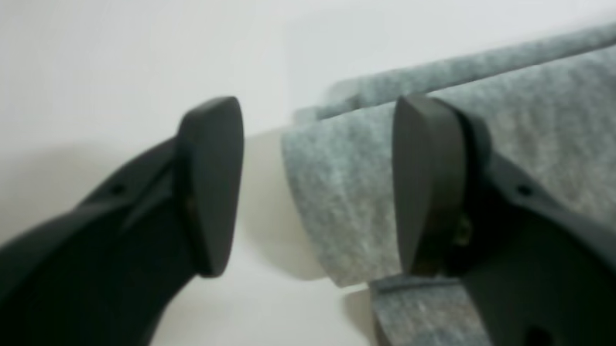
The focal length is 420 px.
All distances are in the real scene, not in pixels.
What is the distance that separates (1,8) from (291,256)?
202 millimetres

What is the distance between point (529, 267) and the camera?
0.233ft

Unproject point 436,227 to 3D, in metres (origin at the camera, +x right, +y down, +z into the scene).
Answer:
(0.026, 0.011, 0.083)

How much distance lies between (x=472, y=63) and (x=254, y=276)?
13.3 cm

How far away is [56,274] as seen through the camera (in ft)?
0.204

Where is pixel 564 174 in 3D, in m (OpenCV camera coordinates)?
(0.087, 0.001, 0.138)

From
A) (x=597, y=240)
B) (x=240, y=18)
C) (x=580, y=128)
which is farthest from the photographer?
(x=240, y=18)

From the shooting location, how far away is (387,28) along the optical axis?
0.172m

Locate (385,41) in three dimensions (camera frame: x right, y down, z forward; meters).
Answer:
(0.032, -0.056, 0.173)

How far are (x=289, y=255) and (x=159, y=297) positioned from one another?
0.361ft

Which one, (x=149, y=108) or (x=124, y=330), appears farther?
(x=149, y=108)

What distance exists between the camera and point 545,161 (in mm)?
138

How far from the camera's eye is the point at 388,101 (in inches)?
6.77

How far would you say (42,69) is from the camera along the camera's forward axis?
0.221m

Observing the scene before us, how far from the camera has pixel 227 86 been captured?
0.194 metres

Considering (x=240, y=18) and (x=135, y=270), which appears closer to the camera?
(x=135, y=270)

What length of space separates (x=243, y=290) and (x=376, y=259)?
7.3 centimetres

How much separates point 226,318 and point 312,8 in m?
0.149

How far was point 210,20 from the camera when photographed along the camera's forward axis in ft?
0.633

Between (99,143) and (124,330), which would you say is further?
(99,143)

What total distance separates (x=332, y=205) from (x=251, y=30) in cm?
9.0

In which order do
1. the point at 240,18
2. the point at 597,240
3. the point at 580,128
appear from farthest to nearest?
the point at 240,18
the point at 580,128
the point at 597,240

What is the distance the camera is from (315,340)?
194 millimetres
